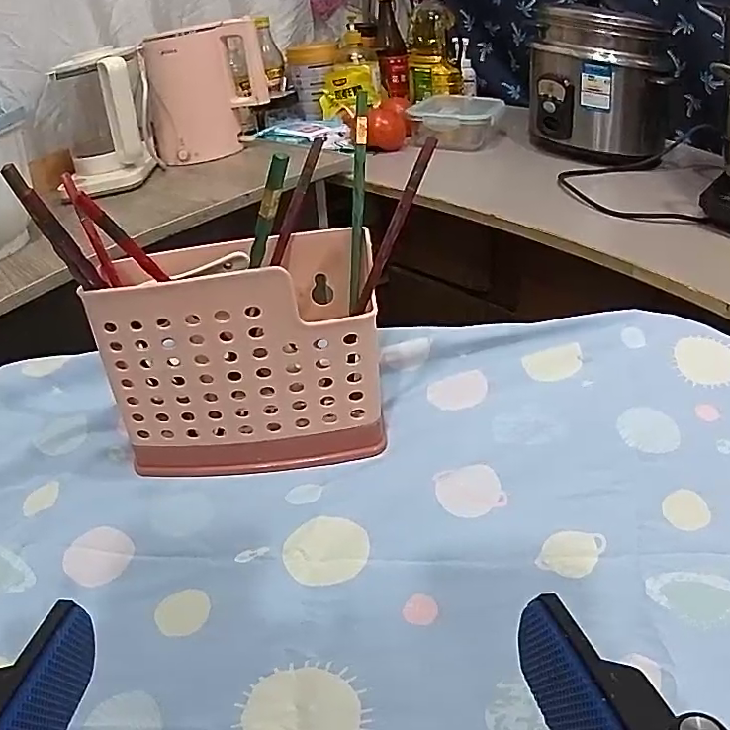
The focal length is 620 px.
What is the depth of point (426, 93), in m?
1.041
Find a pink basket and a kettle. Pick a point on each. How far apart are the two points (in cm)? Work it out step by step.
Pink basket: pixel (240, 369), depth ≈ 38.8 cm
Kettle: pixel (196, 101), depth ≈ 84.6 cm
Gap in the image plane ≈ 51.4 cm
Depth gap = 84.6 − 38.8 = 45.8 cm
Distance = √(gap in the image plane² + depth gap²) = √(51.4² + 45.8²) = 68.8 cm
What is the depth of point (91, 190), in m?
0.833
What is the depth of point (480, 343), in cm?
48.7
